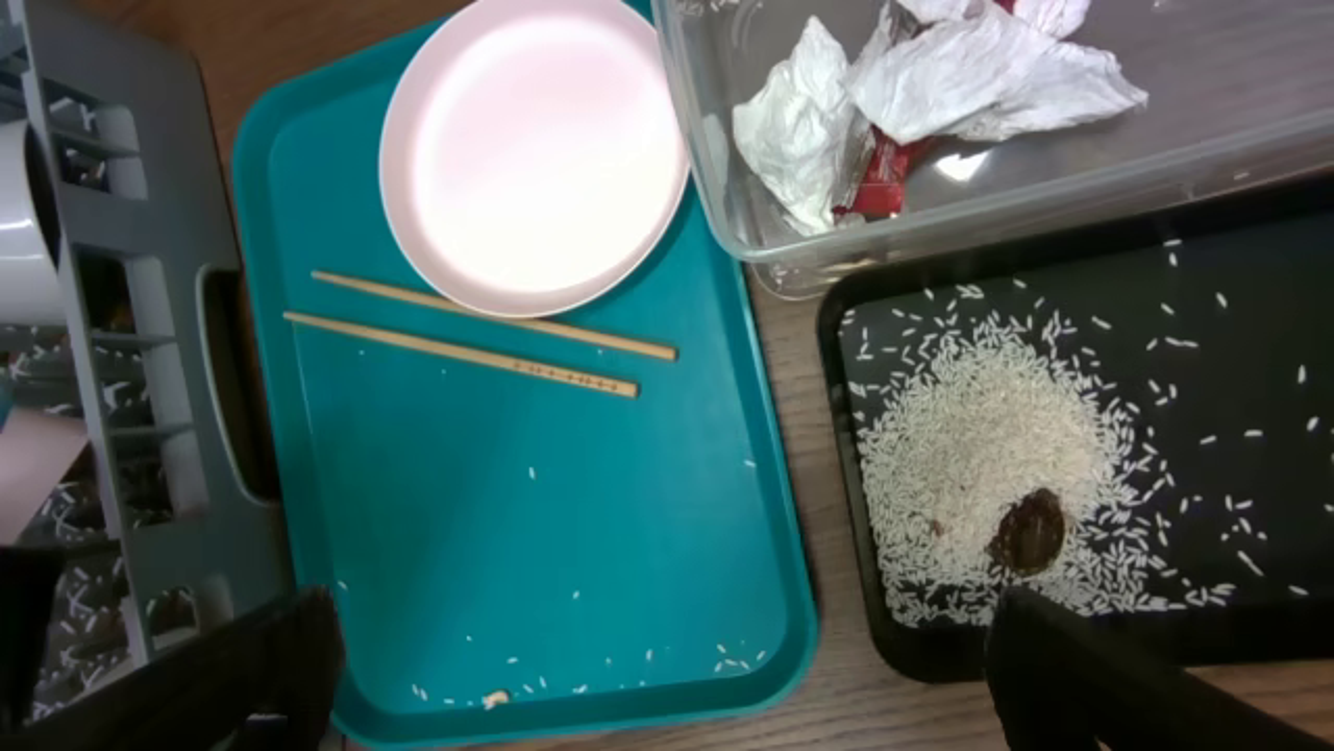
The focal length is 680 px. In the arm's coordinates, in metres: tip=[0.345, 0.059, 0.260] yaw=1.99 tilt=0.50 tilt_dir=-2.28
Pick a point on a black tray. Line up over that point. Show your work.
Black tray: pixel (1257, 236)
Where the gripper would land: (778, 454)
Error right in the image ≈ 0.212 m
Error up in the image ≈ 0.102 m
Image right, in the arm's axes = (cos(yaw), sin(yaw)) = (cos(1.99), sin(1.99)) = (-0.407, 0.913)
Image up, in the arm's axes = (-sin(yaw), cos(yaw)) = (-0.913, -0.407)
Move = error right × image right + error up × image up = 0.212 × (-0.407, 0.913) + 0.102 × (-0.913, -0.407) = (-0.179, 0.152) m
Goal = tip + move = (0.345, 0.059) + (-0.179, 0.152) = (0.166, 0.211) m
Distance to move = √((-0.179)² + 0.152²) = 0.235 m
Lined up before the move (within 0.02 m)? 0.235 ≥ 0.02, so no
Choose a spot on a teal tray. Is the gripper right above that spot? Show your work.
Teal tray: pixel (545, 530)
Where the gripper would land: (778, 454)
Error right in the image ≈ -0.133 m
Error up in the image ≈ -0.049 m
Image right, in the arm's axes = (cos(yaw), sin(yaw)) = (cos(1.99), sin(1.99)) = (-0.407, 0.913)
Image up, in the arm's axes = (-sin(yaw), cos(yaw)) = (-0.913, -0.407)
Move = error right × image right + error up × image up = -0.133 × (-0.407, 0.913) + (-0.049) × (-0.913, -0.407) = (0.099, -0.101) m
Goal = tip + move = (0.345, 0.059) + (0.099, -0.101) = (0.444, -0.042) m
Distance to move = √(0.099² + (-0.101)²) = 0.141 m
Lined up (within 0.02 m)? 0.141 ≥ 0.02, so no
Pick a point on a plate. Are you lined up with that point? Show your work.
Plate: pixel (534, 167)
Where the gripper would land: (778, 454)
Error right in the image ≈ -0.141 m
Error up in the image ≈ 0.159 m
Image right, in the arm's axes = (cos(yaw), sin(yaw)) = (cos(1.99), sin(1.99)) = (-0.407, 0.913)
Image up, in the arm's axes = (-sin(yaw), cos(yaw)) = (-0.913, -0.407)
Move = error right × image right + error up × image up = -0.141 × (-0.407, 0.913) + 0.159 × (-0.913, -0.407) = (-0.088, -0.193) m
Goal = tip + move = (0.345, 0.059) + (-0.088, -0.193) = (0.257, -0.134) m
Distance to move = √((-0.088)² + (-0.193)²) = 0.212 m
Lined up (within 0.02 m)? 0.212 ≥ 0.02, so no
